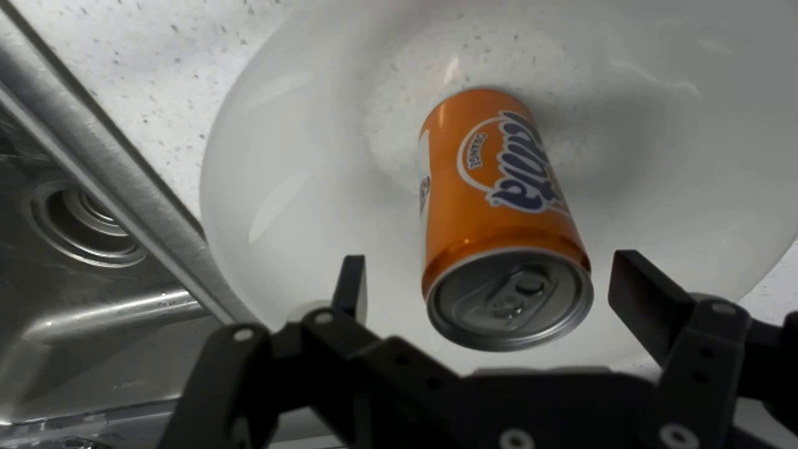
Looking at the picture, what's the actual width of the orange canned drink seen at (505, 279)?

5.1 centimeters.

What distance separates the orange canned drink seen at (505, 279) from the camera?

14.3 centimeters.

